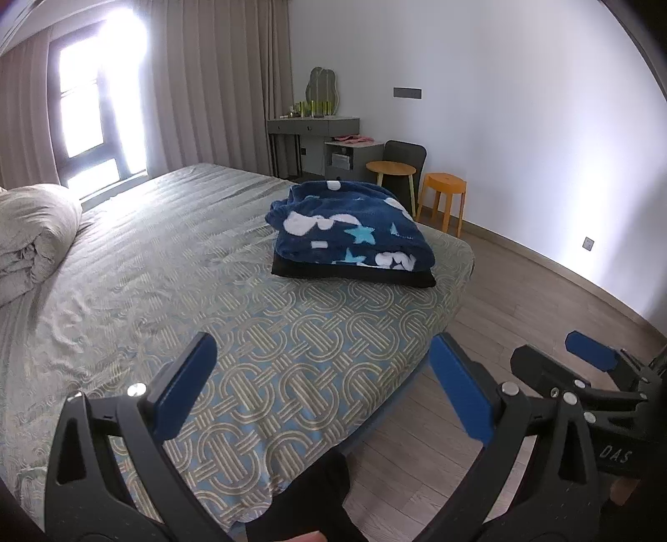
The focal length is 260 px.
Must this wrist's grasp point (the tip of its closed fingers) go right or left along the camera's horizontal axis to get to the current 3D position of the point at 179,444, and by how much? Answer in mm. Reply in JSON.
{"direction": "left", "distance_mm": 160}

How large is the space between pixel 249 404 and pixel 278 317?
145 mm

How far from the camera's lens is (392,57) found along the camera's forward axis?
151.5cm

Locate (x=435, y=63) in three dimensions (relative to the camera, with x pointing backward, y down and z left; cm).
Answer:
(-130.6, -154.1, -83.3)

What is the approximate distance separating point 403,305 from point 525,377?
11.26 inches

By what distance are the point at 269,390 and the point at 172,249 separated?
45.2 cm

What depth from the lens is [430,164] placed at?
1.793 meters

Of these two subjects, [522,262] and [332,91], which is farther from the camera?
[332,91]

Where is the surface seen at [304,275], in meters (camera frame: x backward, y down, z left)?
(-0.434, 0.009, 0.034)

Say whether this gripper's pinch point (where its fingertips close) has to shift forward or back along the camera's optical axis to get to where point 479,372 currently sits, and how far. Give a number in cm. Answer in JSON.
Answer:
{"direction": "back", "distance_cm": 5.4}

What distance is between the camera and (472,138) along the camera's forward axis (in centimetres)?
143.9

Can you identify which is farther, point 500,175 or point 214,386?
point 500,175

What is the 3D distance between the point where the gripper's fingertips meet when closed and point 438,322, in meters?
0.293

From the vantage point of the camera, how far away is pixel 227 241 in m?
0.557

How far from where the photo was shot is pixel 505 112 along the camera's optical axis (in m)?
1.146

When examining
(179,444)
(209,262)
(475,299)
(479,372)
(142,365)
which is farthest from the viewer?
(475,299)

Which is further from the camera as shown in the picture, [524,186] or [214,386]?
[524,186]

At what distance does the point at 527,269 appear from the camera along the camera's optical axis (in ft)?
4.468

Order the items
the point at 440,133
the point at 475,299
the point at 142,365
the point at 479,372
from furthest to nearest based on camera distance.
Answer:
1. the point at 440,133
2. the point at 475,299
3. the point at 142,365
4. the point at 479,372

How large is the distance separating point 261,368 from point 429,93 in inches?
82.17

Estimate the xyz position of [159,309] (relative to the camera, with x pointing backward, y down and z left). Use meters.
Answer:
(-0.375, 0.069, 0.285)

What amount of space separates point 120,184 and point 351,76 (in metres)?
2.215

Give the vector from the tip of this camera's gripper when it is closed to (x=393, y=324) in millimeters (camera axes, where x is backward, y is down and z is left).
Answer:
(-216, 41, -97)

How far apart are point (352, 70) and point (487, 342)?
93.74 inches

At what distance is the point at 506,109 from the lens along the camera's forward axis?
1.134 m

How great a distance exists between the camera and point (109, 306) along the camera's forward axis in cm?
37.7

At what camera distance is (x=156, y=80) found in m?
1.271
